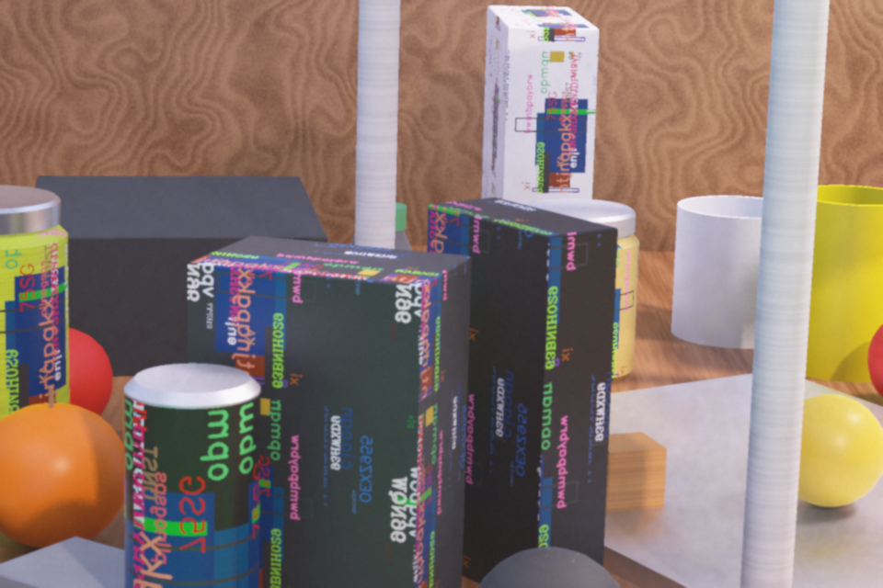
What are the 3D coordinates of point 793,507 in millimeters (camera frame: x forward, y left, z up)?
(935, -149, -91)

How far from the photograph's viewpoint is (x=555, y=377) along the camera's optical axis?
3.205 feet

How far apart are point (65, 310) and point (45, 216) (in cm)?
5.5

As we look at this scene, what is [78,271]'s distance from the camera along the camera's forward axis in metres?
1.359

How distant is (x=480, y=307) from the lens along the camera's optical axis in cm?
100.4

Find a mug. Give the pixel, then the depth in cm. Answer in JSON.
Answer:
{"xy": [716, 270], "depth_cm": 148.4}

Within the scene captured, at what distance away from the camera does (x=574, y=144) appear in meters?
1.490

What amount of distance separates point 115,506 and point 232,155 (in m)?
0.765

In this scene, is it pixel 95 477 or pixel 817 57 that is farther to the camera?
pixel 95 477

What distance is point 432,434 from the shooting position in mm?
896

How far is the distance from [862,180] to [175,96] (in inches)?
22.09

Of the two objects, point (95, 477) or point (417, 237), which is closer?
point (95, 477)

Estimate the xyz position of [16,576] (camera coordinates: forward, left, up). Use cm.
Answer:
(90.5, 17.4, -11.6)

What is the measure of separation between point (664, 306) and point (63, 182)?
0.441 m

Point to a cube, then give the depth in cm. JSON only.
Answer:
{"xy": [635, 472], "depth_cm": 110.3}

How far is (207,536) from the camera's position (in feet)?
2.783

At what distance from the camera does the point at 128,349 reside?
137.4cm

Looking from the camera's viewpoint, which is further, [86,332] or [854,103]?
[854,103]

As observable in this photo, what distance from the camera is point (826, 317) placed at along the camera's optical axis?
1.406 metres
